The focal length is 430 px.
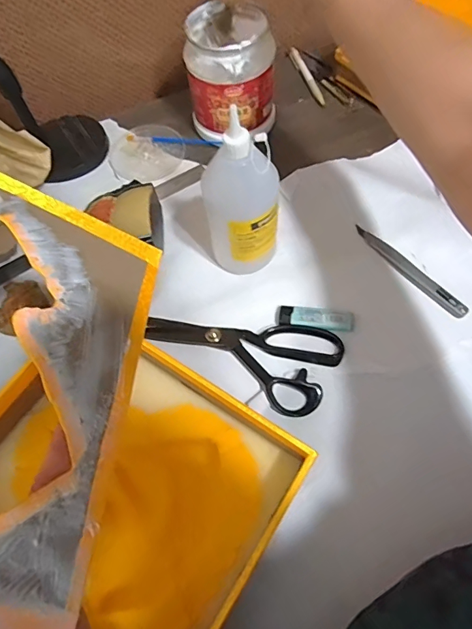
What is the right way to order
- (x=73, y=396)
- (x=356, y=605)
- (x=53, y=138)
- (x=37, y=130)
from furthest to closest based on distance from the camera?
(x=53, y=138) > (x=37, y=130) > (x=356, y=605) > (x=73, y=396)

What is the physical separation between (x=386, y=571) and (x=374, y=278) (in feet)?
0.93

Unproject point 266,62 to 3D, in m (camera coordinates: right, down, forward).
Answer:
(0.037, -0.303, 0.510)

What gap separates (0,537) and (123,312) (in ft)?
0.43

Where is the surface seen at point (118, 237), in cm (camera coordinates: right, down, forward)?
(-8.1, -5.3, 29.6)

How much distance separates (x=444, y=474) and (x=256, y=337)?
216 mm

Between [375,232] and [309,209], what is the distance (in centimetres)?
8.3

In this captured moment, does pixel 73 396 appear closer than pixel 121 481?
Yes

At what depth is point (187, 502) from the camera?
37.9 cm

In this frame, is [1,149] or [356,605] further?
[1,149]

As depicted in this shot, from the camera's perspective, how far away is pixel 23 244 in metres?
0.25

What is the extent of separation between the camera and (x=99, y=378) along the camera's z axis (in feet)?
0.80

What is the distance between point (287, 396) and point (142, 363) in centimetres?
14.7

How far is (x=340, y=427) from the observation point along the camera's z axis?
1.382 ft

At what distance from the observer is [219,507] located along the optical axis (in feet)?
1.20

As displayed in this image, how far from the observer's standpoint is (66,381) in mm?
231

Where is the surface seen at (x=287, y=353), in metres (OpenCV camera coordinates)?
(0.054, 0.041, 0.454)

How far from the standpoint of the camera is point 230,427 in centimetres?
37.8

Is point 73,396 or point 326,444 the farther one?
point 326,444

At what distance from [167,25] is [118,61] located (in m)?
0.09

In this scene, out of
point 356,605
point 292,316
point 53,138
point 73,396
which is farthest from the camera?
point 53,138

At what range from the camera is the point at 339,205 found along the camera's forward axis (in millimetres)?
526

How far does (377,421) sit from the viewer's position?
0.42 meters
